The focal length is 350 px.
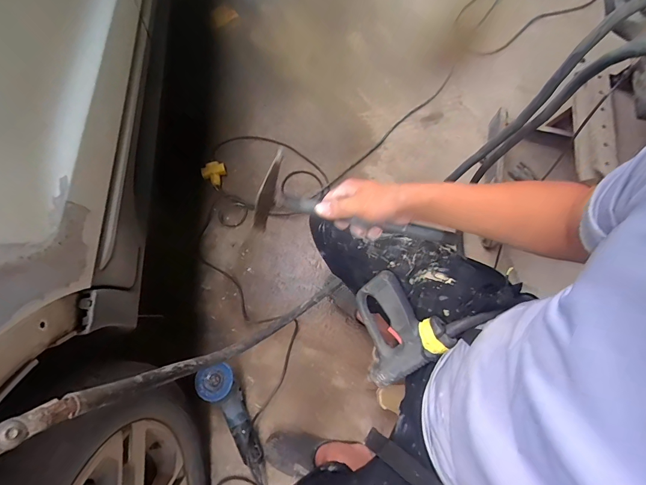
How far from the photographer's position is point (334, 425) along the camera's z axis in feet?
3.054

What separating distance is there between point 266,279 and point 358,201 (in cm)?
69.5

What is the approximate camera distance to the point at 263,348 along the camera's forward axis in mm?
1011

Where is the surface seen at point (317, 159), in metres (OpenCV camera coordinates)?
(-0.019, -0.308, 1.285)

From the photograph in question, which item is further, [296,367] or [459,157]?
[459,157]

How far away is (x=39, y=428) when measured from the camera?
1.078 ft

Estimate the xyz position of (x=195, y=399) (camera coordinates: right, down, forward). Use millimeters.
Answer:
(-330, 407, 895)

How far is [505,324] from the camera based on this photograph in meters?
0.422

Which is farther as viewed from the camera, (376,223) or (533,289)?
(533,289)

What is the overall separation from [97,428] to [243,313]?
0.552m

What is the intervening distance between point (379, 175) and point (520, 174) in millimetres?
439

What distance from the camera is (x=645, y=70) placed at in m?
0.522

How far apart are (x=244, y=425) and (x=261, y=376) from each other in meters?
0.133

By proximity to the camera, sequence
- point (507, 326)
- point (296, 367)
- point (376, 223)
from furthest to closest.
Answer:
1. point (296, 367)
2. point (376, 223)
3. point (507, 326)

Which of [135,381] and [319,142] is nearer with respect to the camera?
[135,381]

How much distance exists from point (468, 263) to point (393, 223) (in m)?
0.173

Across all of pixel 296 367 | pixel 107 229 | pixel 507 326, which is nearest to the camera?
pixel 507 326

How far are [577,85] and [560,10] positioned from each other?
3.079ft

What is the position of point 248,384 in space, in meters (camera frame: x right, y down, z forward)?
(-0.213, 0.404, 0.980)

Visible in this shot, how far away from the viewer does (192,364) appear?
1.797ft

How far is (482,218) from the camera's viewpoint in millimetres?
457

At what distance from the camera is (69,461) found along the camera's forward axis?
472 mm

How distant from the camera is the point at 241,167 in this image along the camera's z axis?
127.2 cm
